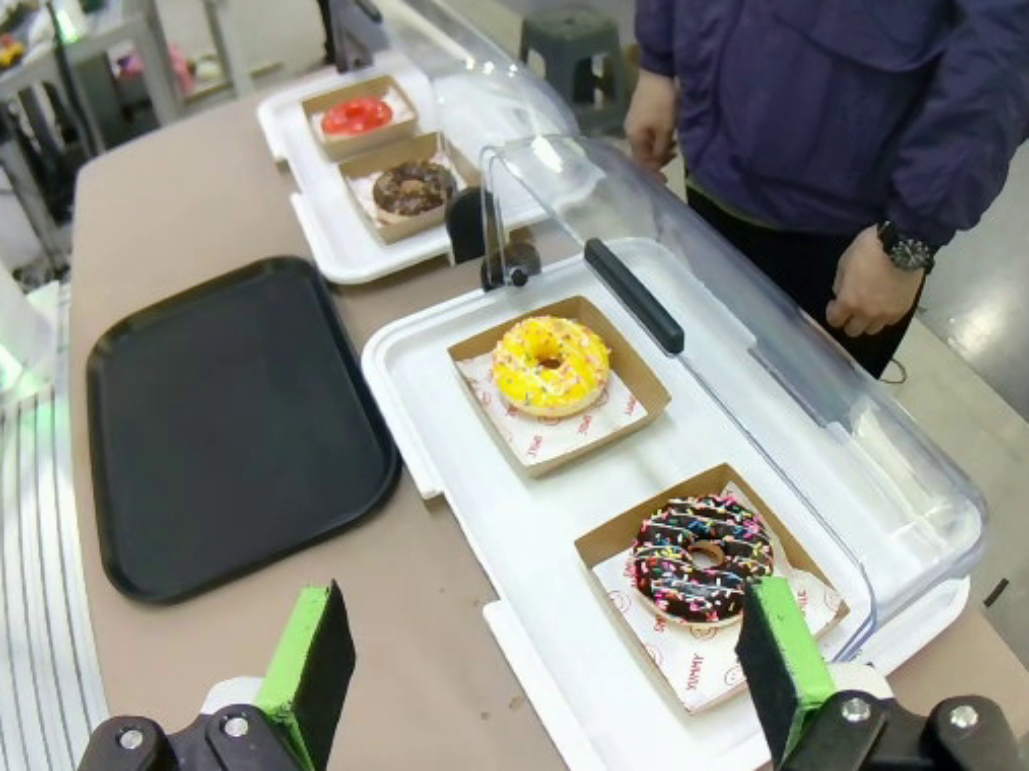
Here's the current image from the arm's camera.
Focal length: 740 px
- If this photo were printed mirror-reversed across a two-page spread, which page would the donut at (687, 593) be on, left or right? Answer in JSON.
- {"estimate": "left"}
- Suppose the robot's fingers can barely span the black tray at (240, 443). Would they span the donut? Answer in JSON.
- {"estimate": "yes"}
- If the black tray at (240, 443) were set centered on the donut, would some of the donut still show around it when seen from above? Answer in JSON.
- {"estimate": "no"}
